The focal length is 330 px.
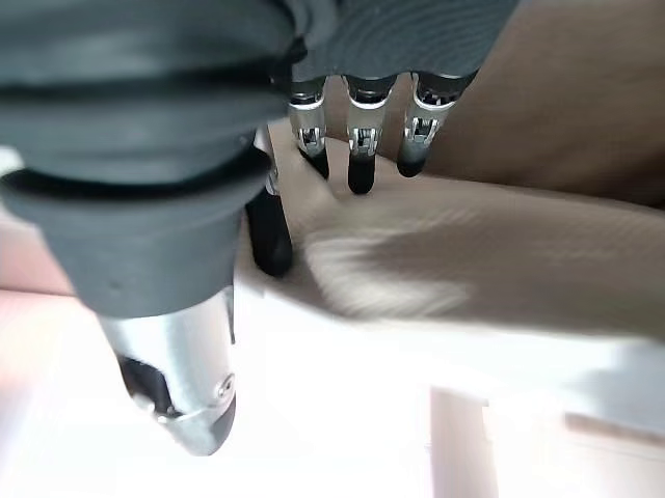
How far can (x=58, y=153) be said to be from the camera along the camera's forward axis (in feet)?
0.198

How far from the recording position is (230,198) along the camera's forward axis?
0.074 meters

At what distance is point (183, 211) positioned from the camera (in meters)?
0.070

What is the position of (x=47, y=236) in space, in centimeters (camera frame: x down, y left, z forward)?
(-0.6, 5.8, 7.2)

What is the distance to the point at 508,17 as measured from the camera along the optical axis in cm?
8.3

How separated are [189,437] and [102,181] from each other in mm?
100

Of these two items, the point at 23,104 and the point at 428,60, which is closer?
the point at 23,104

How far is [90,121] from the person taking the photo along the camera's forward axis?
56 mm

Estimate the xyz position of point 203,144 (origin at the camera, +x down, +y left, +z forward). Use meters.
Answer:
(-0.024, 0.022, 0.065)

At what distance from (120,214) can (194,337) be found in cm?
4.5

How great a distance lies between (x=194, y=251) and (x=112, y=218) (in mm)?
19

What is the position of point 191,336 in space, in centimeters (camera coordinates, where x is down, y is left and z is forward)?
(2.1, 3.7, 9.7)

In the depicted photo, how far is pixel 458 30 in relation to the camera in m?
0.085

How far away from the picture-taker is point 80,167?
6.3 cm

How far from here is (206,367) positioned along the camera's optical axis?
0.107m

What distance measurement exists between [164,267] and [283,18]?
0.059 meters

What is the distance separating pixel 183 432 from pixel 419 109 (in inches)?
6.24

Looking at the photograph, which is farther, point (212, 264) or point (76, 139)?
point (212, 264)

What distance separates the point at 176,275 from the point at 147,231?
15 mm

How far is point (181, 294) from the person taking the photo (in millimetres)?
86
